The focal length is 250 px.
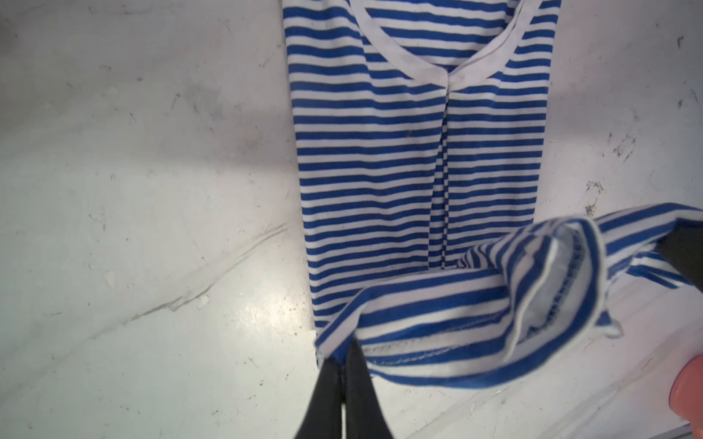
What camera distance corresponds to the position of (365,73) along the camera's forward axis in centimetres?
16.5

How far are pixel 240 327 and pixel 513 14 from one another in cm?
30.1

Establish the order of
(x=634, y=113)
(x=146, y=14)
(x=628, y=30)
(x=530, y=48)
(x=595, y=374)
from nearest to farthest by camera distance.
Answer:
(x=146, y=14)
(x=530, y=48)
(x=628, y=30)
(x=634, y=113)
(x=595, y=374)

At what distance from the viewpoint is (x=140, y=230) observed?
156 mm

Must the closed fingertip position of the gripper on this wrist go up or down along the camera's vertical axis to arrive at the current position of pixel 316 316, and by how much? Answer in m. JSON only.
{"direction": "down", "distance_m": 0.023}

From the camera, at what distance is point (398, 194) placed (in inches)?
7.41

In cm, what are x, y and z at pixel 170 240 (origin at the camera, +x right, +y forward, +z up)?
(-11.5, 16.2, -1.5)

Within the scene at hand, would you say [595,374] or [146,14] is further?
[595,374]

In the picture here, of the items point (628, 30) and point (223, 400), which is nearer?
point (223, 400)

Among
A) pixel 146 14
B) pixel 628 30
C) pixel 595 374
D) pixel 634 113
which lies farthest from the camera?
pixel 595 374

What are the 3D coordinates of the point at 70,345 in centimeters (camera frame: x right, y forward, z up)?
(-17.8, 16.0, -7.9)

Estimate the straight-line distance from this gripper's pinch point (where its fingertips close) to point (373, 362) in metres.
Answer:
0.02

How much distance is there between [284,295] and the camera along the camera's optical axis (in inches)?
7.40

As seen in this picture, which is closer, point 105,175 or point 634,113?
point 105,175

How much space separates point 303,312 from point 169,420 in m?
0.12

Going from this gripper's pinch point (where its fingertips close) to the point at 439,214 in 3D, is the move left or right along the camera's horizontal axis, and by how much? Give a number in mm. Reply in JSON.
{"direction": "right", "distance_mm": 78}

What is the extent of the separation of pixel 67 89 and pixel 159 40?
55mm

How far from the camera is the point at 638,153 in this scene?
0.25m

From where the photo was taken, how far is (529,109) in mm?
199

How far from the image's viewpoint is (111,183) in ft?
0.49

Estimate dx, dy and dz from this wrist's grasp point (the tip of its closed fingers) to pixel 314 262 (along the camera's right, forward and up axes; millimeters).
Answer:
(-22, 89, 19)

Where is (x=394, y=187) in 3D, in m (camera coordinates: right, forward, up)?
(0.037, 0.186, 0.021)

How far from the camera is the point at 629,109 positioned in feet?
0.77

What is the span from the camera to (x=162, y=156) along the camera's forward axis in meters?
0.15

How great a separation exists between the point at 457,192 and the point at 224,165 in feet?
0.57

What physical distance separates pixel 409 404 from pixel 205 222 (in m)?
0.24

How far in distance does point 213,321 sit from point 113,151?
0.390 feet
